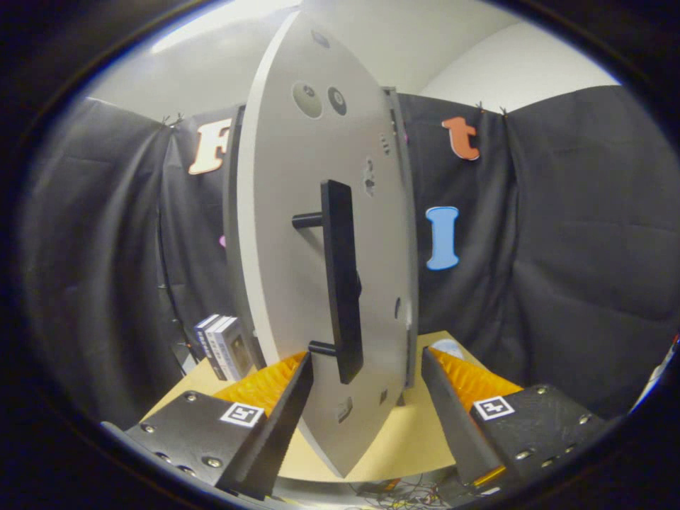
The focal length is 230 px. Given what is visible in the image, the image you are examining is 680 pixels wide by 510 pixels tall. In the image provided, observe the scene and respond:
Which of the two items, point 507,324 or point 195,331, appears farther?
point 507,324

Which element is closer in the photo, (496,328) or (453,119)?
(453,119)

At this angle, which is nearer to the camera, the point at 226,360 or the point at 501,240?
the point at 226,360

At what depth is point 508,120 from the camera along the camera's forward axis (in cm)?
77.4

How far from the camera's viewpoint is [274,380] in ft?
0.353

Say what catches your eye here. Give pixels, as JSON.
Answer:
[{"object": "grey cabinet door", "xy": [290, 234]}, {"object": "wooden tabletop", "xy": [403, 439]}]

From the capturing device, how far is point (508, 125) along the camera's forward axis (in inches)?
31.24

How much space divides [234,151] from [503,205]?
1.074 metres

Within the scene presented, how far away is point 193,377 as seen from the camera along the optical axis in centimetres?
68.2

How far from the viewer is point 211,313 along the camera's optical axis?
90.3 centimetres

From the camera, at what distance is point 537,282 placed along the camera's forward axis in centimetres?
75.5

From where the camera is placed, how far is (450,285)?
3.048 ft

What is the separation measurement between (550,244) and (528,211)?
0.210 metres

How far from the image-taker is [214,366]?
2.189 feet

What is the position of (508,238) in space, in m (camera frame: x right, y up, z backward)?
(0.778, 0.100, -0.878)

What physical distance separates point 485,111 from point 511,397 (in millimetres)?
1358

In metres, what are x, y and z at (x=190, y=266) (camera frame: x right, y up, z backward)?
(-0.667, -0.050, -0.874)

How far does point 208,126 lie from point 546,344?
191.1 cm
